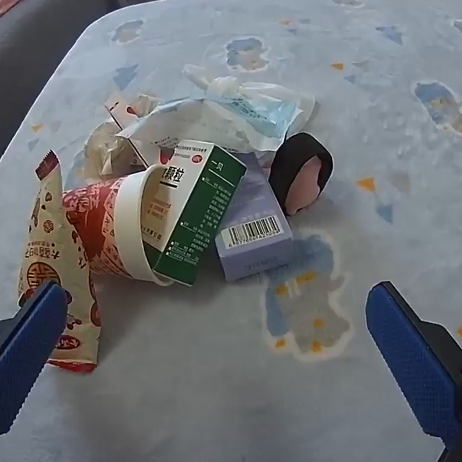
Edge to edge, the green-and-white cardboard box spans 0.04 m.
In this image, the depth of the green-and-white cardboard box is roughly 0.20 m.
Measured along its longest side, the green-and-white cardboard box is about 0.08 m.
